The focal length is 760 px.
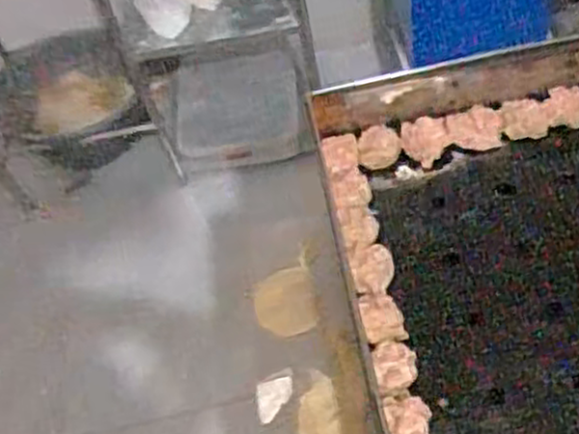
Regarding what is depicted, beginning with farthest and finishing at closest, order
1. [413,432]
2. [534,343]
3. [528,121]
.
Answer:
[528,121], [534,343], [413,432]

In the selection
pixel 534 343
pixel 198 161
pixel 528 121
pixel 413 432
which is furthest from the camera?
pixel 198 161

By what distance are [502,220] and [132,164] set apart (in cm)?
137.6

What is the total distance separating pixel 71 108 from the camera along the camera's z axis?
191.3 centimetres

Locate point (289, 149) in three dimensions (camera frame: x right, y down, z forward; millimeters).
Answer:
(4, -162, 1892)

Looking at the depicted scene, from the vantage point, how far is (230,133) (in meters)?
1.903

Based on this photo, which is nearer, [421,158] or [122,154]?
[421,158]

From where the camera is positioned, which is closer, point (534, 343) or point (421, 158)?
point (534, 343)

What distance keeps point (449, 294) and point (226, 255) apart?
1.357 meters

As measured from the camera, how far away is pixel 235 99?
193.4 centimetres

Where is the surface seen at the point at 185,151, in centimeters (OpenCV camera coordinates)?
(-25.2, -16.0, 196.8)

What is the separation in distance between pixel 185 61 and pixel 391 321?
4.479ft

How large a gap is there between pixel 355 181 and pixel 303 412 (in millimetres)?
218

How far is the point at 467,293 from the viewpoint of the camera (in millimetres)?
683

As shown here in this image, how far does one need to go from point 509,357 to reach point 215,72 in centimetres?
142.1

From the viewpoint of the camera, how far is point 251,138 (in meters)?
1.926

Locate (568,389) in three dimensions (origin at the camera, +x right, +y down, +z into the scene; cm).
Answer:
(23.9, 14.8, 61.7)

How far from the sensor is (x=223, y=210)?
196.8 centimetres

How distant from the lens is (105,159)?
1.943 m

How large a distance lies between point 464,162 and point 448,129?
0.118 feet

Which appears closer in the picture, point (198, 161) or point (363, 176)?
point (363, 176)

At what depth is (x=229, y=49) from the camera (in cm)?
184.8

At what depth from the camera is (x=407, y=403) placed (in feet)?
1.849
